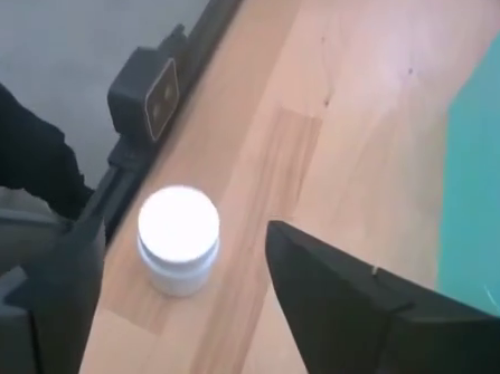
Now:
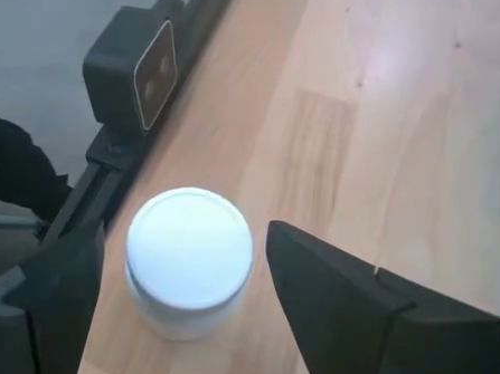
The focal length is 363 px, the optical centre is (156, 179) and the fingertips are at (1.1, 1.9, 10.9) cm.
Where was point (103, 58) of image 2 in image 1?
[122, 89]
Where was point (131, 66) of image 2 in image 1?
[143, 96]
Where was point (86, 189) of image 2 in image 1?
[107, 186]
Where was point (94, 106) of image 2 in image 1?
[114, 122]
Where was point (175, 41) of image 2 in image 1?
[177, 72]
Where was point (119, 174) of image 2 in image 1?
[132, 175]
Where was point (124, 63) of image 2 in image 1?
[138, 93]
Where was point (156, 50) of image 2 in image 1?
[161, 83]
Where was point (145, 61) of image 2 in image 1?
[154, 92]
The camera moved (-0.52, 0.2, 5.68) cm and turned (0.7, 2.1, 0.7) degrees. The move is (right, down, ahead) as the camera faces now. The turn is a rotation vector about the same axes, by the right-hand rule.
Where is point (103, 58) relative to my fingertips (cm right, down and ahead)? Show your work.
In image 1: (122, 89)
Lens distortion: small
Corrected for the turn = (122, 89) rotated by (-0.7, -2.1, -0.7) degrees = (108, 94)
Parallax in y = 94 − 58 = 36 px
Pixels from centre = 94 − 179 = -85 px
Depth = (focal length × move down − pixels from centre × move ahead) / parallax = (363 × 0.2 − (-85) × 5.68) / 36 = (72.6 − (-482.8)) / 36 = 555.4 / 36 = 15.4 cm
Right of the camera = (x − centre x) × depth / focal length = (103 − 156) × 15.4 / 363 = -2.2 cm
Down from the camera = (y − centre y) × depth / focal length = (58 − 179) × 15.4 / 363 = -5.1 cm
From the fingertips = (right, down, depth) − fingertips = (-2.2, -5.1, 15.4) − (1.1, 1.9, 10.9) = (-3.3, -7.0, 4.5) cm
Is that point where the fingertips would close? no
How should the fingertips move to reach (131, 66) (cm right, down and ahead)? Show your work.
In image 1: (143, 96)
Lens distortion: small
Corrected for the turn = (143, 96) rotated by (-0.7, -2.1, -0.7) degrees = (129, 101)
Parallax in y = 101 − 66 = 35 px
Pixels from centre = 101 − 179 = -78 px
Depth = (focal length × move down − pixels from centre × move ahead) / parallax = (363 × 0.2 − (-78) × 5.68) / 35 = (72.6 − (-443.04)) / 35 = 515.64 / 35 = 14.7 cm
Right of the camera = (x − centre x) × depth / focal length = (131 − 156) × 14.7 / 363 = -1.0 cm
Down from the camera = (y − centre y) × depth / focal length = (66 − 179) × 14.7 / 363 = -4.6 cm
From the fingertips = (right, down, depth) − fingertips = (-1.0, -4.6, 14.7) − (1.1, 1.9, 10.9) = (-2.1, -6.5, 3.8) cm
Is that point where the fingertips would close? no
